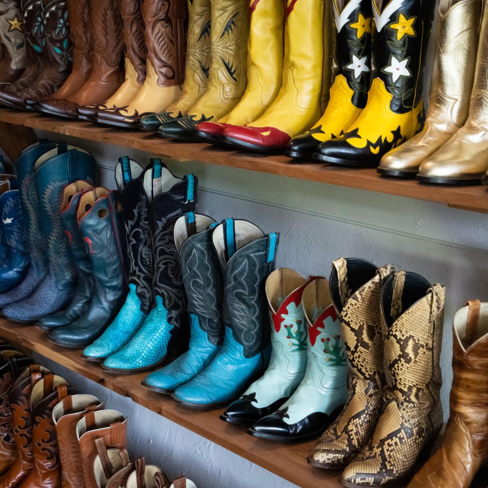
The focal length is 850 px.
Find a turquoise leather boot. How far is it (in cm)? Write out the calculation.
Location: (164, 276)
Endpoints: (147, 370), (173, 175)
Span in the image = √((173 − 147)² + (370 − 175)²) = 197 px
Real span ≈ 35.0 cm
Depth = focal length × real span ÷ span in the image = 850 × 35.0 ÷ 197 = 151.0 cm
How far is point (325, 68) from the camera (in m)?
1.282
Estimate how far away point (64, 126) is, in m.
1.475
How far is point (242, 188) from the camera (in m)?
1.591
